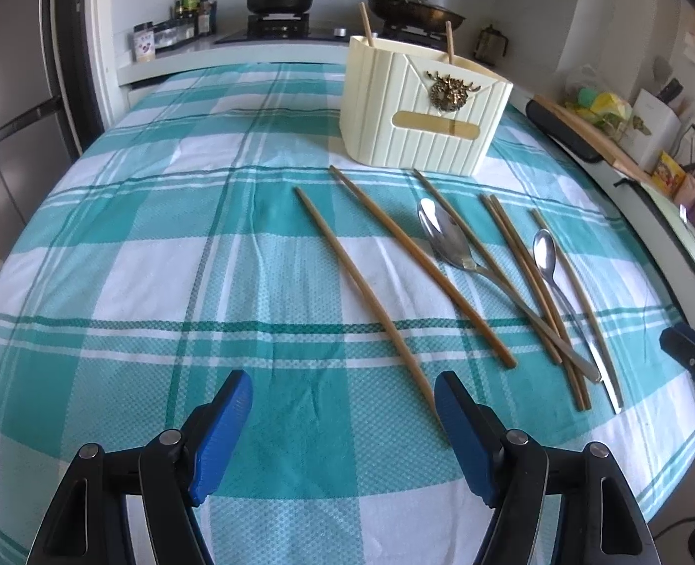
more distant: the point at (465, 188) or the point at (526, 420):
the point at (465, 188)
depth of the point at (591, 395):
17 centimeters
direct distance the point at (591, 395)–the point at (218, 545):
26 centimeters
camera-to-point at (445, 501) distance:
12 centimeters
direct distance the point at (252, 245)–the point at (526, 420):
22 centimeters
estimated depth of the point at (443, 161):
30 centimeters
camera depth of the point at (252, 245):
21 centimeters
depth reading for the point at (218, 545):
9 centimeters
